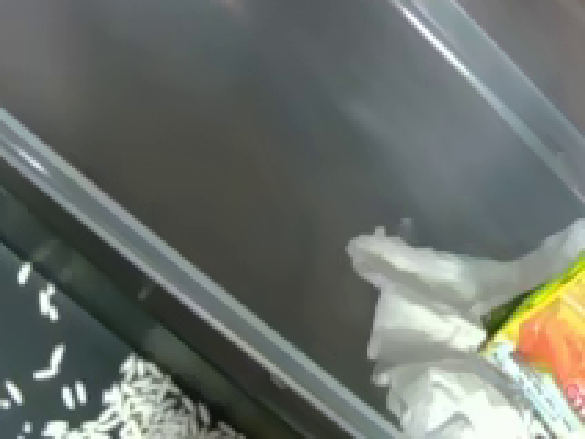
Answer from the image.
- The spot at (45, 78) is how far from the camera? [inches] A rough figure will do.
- roughly 10 inches
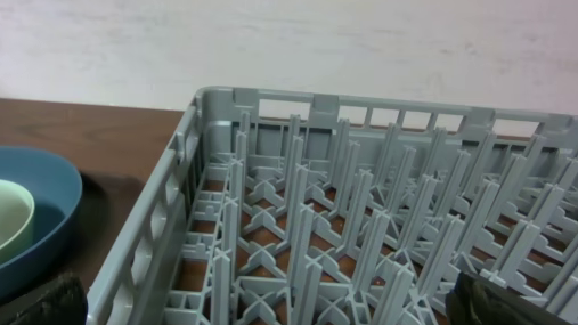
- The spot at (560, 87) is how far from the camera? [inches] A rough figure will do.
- roughly 24 inches
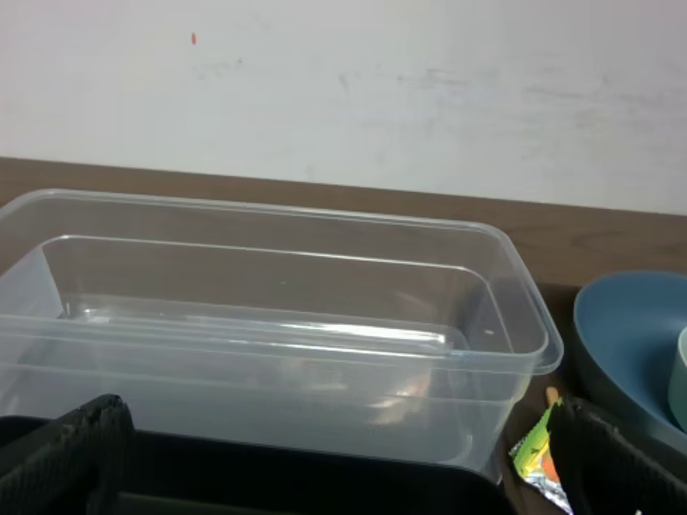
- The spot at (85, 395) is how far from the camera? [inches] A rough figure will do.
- roughly 10 inches
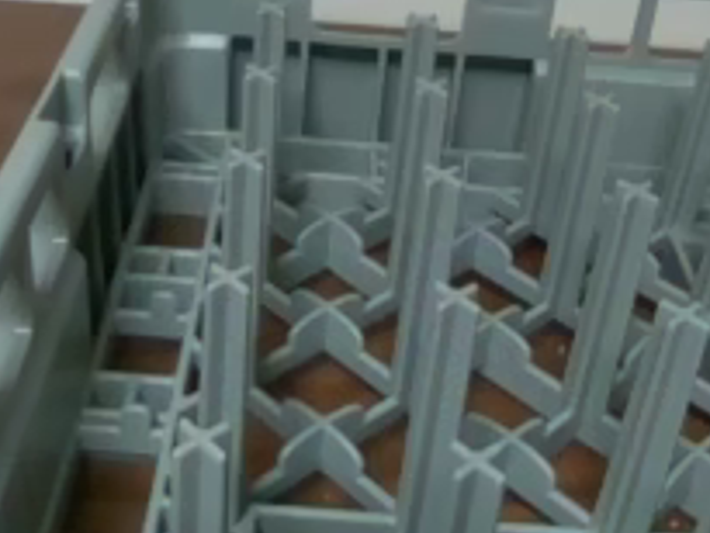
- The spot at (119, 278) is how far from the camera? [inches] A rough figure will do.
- roughly 15 inches
